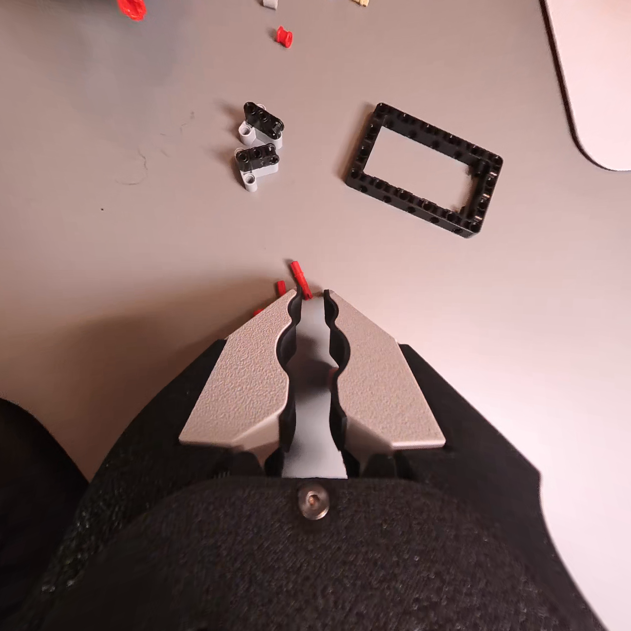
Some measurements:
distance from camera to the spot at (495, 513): 51 mm
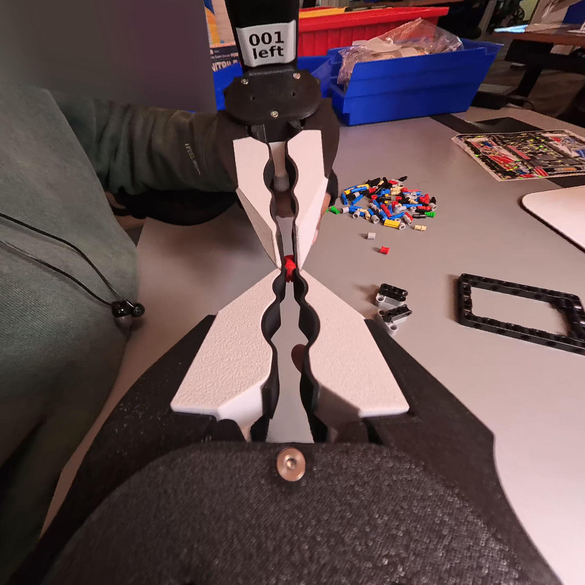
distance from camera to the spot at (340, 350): 81 mm
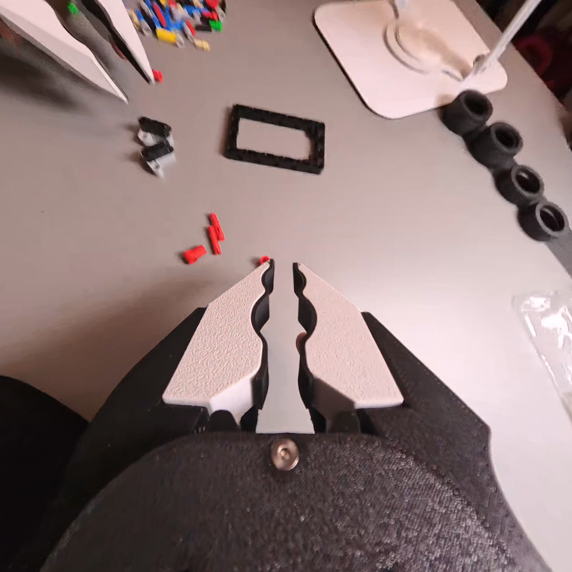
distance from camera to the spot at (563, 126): 312 mm
